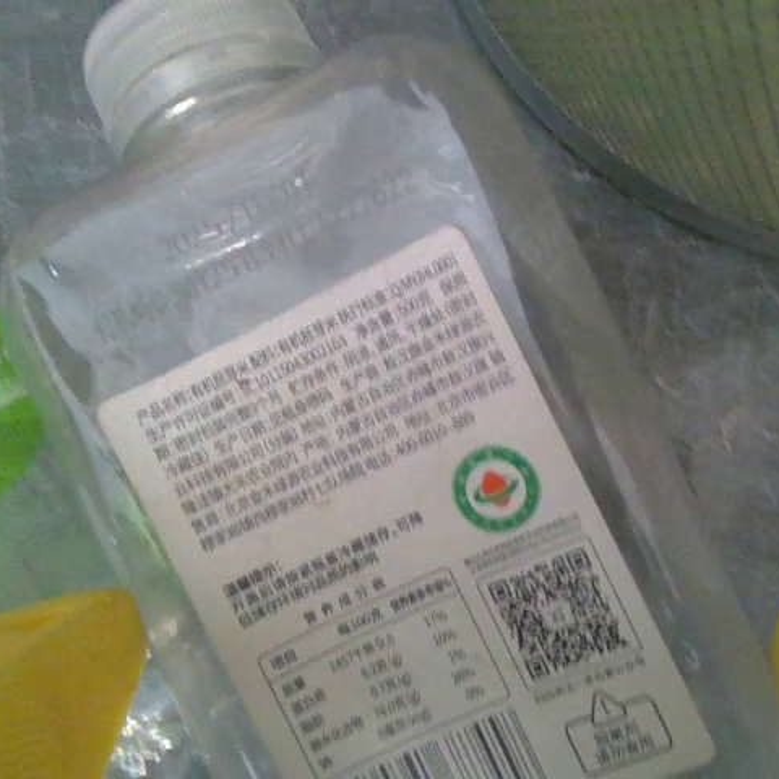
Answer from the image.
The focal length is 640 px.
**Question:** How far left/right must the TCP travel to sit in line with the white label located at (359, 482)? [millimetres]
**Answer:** left 15 mm

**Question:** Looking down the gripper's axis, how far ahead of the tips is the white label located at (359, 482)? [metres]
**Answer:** 0.010 m

